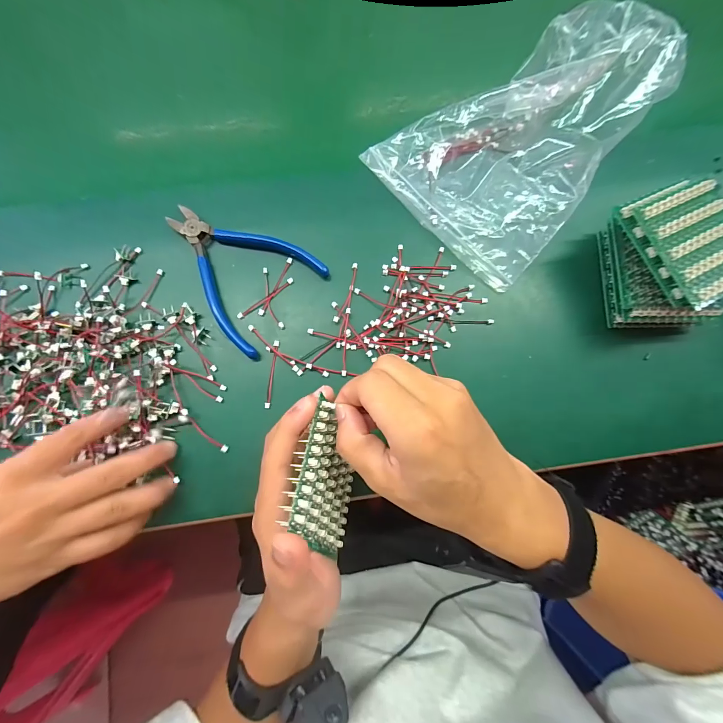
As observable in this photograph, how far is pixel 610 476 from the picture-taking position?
0.654 meters

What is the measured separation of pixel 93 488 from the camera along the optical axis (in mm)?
227

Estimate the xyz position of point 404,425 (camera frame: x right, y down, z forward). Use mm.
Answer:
(21, 31, 165)

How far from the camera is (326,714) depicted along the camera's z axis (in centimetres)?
21.9

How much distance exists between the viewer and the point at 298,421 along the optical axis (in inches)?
7.79

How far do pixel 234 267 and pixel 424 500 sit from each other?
0.268 metres

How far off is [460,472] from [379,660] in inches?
10.94

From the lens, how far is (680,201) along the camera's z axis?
273 millimetres

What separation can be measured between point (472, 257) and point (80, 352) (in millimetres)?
345

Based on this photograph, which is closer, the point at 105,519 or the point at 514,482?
the point at 514,482

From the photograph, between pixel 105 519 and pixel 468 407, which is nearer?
pixel 468 407

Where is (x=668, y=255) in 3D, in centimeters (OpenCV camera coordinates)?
(22.7, -7.8, 26.2)

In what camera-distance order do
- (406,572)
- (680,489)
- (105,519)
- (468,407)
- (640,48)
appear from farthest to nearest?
(680,489) > (406,572) > (640,48) > (105,519) > (468,407)

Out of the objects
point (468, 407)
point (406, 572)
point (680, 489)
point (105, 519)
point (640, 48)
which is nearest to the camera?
point (468, 407)

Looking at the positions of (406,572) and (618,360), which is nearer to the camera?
(618,360)

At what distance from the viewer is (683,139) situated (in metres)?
0.358

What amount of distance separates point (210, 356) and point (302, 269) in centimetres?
11.2

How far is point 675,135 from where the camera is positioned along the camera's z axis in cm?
36.2

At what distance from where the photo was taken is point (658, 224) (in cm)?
26.8

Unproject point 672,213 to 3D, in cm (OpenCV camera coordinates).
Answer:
(23.7, -11.2, 27.1)

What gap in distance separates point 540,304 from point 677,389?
140mm

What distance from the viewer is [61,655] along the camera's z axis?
2.283 ft

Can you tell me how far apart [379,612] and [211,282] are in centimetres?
38.4
